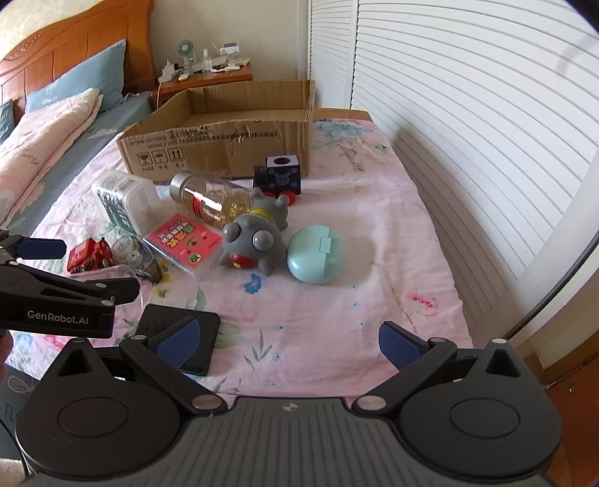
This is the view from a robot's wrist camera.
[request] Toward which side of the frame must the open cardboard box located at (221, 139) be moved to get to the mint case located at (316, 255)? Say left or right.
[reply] right
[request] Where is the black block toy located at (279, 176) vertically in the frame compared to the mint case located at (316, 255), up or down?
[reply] up
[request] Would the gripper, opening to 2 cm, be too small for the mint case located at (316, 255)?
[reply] yes
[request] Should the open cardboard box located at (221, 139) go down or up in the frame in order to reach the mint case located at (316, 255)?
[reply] down
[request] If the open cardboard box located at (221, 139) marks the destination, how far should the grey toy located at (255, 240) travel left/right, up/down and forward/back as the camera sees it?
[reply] left 5.1 cm, then up 12.1 cm, then forward 7.2 cm
